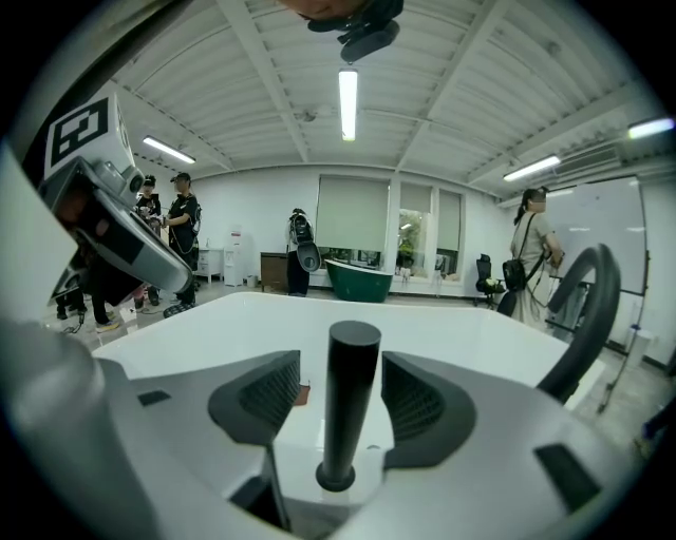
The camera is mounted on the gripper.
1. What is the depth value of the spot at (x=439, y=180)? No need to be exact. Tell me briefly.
Close to 3.0 metres.
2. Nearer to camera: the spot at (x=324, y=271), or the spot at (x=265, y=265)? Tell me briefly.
Should be the spot at (x=265, y=265).
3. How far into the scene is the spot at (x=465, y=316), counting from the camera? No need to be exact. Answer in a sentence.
I'd estimate 0.7 metres.
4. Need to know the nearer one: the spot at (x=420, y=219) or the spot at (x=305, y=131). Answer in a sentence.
Pretty sure it's the spot at (x=305, y=131).
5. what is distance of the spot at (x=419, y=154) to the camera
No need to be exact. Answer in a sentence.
It's 2.4 metres away.
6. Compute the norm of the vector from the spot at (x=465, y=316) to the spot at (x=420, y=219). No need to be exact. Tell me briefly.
Just about 3.0 metres.
